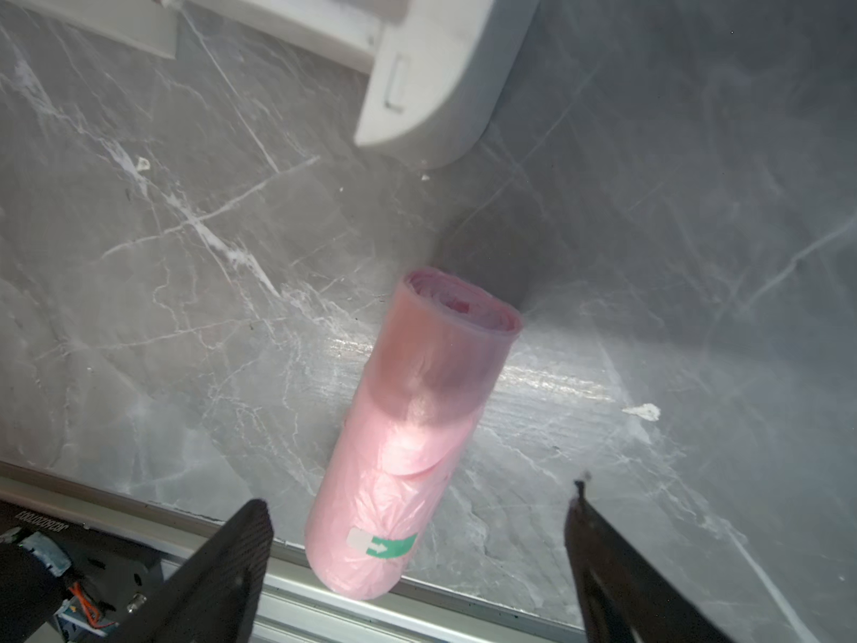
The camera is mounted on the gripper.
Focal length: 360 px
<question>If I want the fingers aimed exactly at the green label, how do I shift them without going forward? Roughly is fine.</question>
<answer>Left 1 centimeter, down 5 centimeters</answer>
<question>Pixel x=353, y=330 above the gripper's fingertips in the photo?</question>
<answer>Yes</answer>
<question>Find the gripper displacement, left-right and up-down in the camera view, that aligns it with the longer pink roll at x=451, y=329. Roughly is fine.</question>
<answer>Right 1 centimeter, up 4 centimeters</answer>
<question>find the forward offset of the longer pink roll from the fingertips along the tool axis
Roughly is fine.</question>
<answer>Roughly 3 centimeters</answer>
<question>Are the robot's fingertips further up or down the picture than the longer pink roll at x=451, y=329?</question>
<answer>Down</answer>
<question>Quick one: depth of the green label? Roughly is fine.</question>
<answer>Roughly 14 centimeters</answer>
